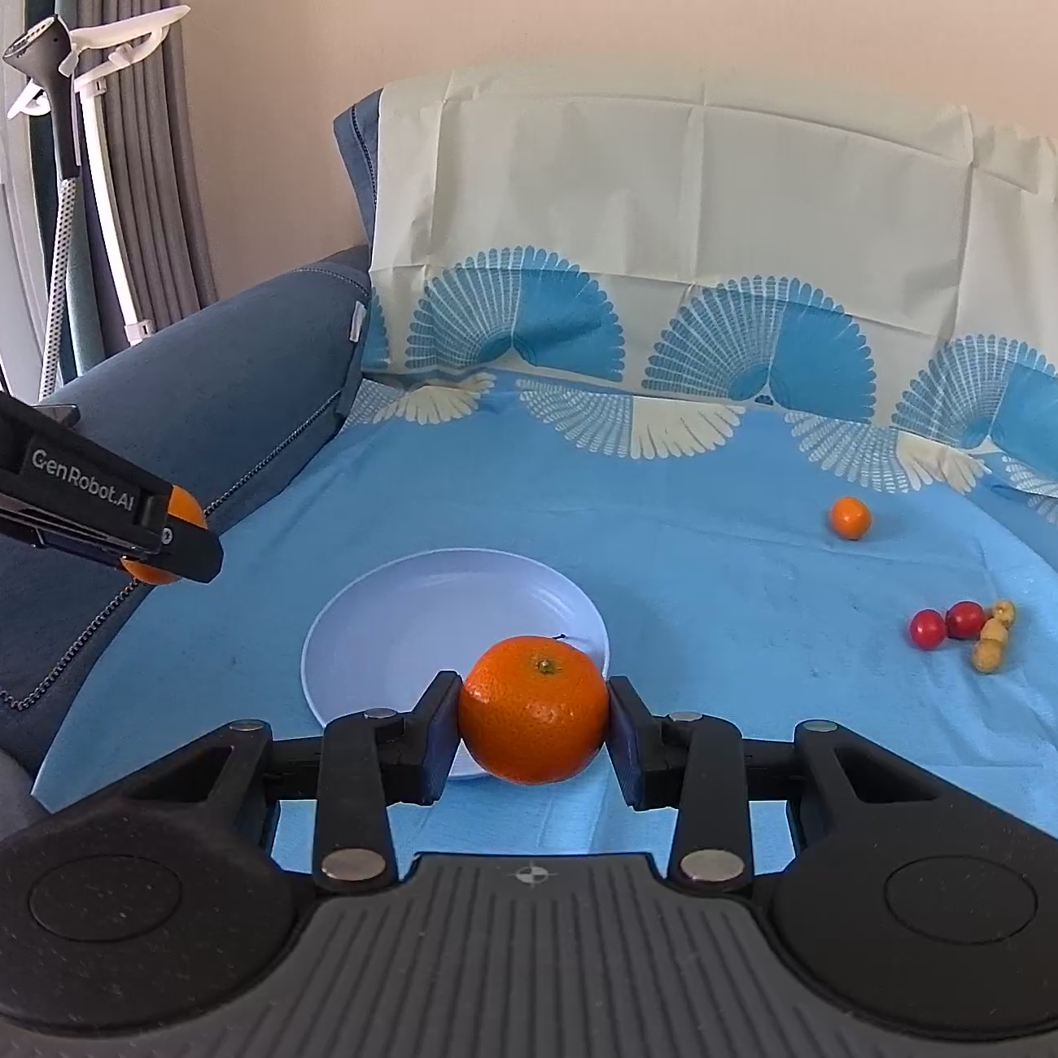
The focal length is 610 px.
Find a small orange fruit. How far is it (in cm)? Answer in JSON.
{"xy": [850, 516], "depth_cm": 47.5}
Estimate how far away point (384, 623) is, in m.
0.414
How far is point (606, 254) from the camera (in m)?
0.611
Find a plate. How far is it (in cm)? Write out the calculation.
Pixel: (421, 615)
Edge pixels: (303, 650), (591, 601)
Span in pixels = √((591 - 303)² + (650 - 601)²) = 292 px
True span ≈ 19.3 cm
Depth = focal length · true span / span in pixels = 610 · 19.3 / 292 = 40.3 cm
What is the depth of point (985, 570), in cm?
44.0
